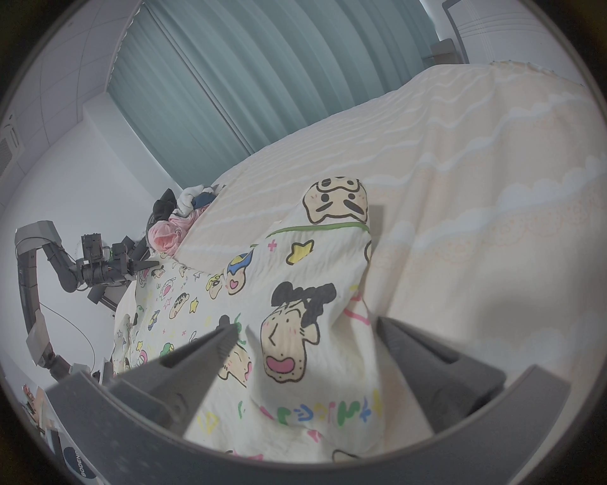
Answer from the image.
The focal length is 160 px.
- Which has the larger distance to the camera, the spot at pixel (236, 224) or the spot at pixel (198, 177)? Tell me briefly.
- Farther: the spot at pixel (198, 177)
- How much distance separates the camera from the spot at pixel (243, 387) in centimetres? Tell me briefly.
- Estimated at 8.5 centimetres.
- Along the viewing direction, how far away is the spot at pixel (189, 308) in centimetres? Answer in a sentence.
- It's 18.8 centimetres away.
- From this vantage point, how far off is the spot at pixel (190, 319) in centimetres? Tell me briefly.
- Somewhere near 17.0 centimetres.
- How far away from the viewer does the spot at pixel (239, 385) sit in centimetres? Answer in a sentence.
- The spot at pixel (239, 385) sits about 8.7 centimetres away.
- Depth to the spot at pixel (186, 256), please. Measure in centimetres. Answer in a sentence.
- That's 33.8 centimetres.
